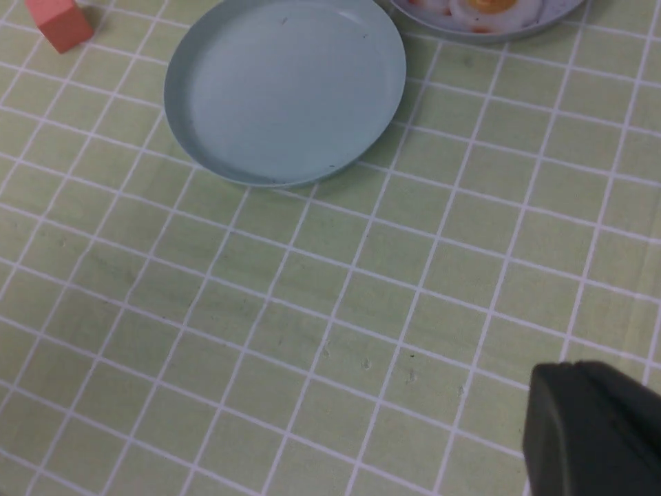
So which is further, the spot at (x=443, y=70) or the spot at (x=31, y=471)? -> The spot at (x=443, y=70)
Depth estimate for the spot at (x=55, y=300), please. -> ~45.5 cm
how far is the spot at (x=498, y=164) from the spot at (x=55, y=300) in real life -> ~33.4 cm
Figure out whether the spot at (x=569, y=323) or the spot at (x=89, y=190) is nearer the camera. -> The spot at (x=569, y=323)
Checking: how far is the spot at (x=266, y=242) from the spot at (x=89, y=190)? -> ~15.3 cm
